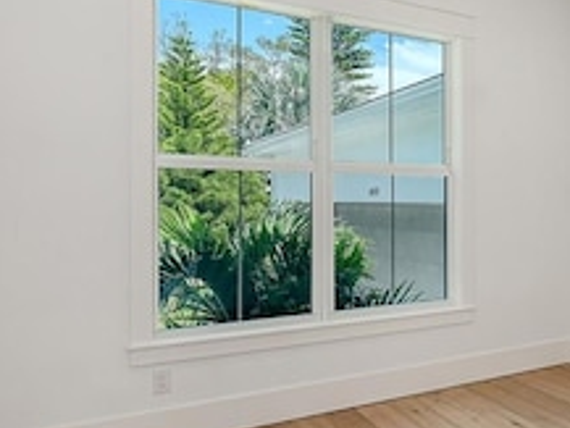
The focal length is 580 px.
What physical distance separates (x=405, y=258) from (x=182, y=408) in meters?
1.47

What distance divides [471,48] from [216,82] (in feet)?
5.07

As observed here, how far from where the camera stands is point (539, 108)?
3.75 metres

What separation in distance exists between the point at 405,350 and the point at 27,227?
1.94m

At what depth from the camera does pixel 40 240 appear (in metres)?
3.09

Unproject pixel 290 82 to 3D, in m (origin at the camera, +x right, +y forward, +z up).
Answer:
(0.09, 3.52, 0.75)

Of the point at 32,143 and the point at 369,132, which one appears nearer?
the point at 32,143

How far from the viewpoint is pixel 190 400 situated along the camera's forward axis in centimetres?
322

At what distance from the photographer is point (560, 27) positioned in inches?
149

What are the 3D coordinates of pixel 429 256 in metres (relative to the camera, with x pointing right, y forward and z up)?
(0.95, 3.74, -0.27)

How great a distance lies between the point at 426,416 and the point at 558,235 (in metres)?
1.62

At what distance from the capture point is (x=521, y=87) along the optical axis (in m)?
3.71

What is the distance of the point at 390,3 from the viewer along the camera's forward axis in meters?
3.47

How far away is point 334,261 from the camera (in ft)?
11.6

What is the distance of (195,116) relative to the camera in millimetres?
3384

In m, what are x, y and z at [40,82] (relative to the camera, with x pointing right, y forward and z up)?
(-0.94, 3.09, 0.57)

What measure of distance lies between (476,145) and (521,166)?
389 mm

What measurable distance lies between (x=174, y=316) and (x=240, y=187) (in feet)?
2.40

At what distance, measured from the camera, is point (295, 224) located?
11.6ft
